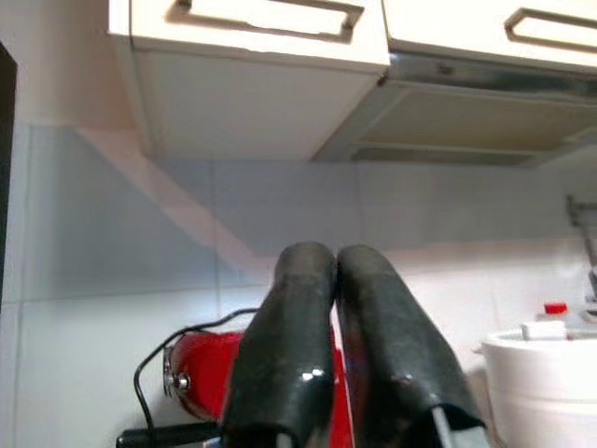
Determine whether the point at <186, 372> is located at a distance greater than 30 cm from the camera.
yes
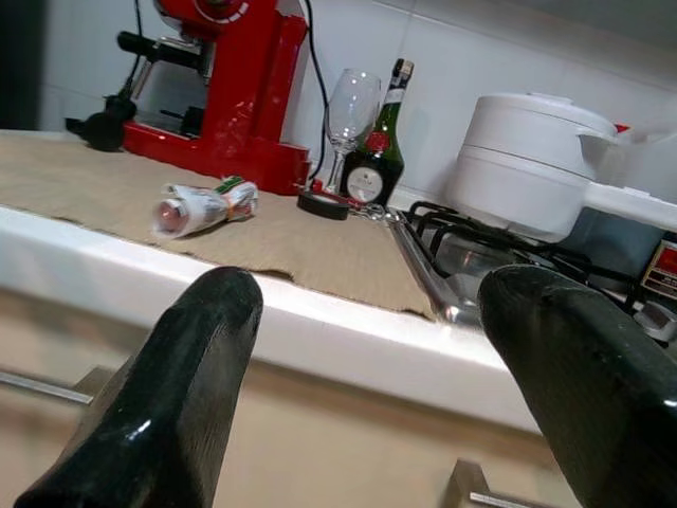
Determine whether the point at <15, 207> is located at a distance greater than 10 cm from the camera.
yes
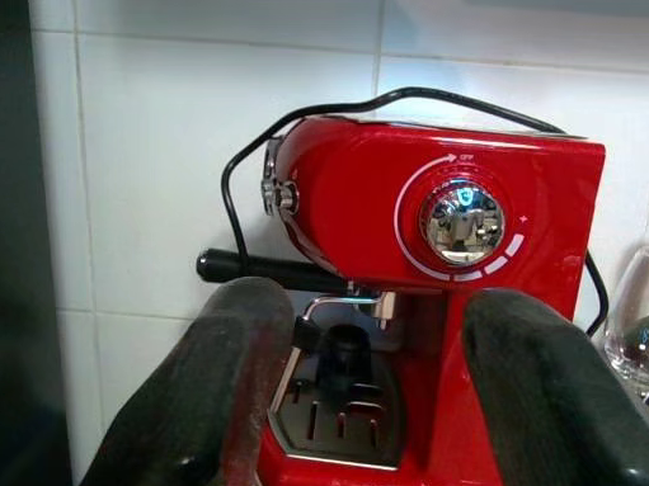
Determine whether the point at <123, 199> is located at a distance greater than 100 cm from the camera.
no
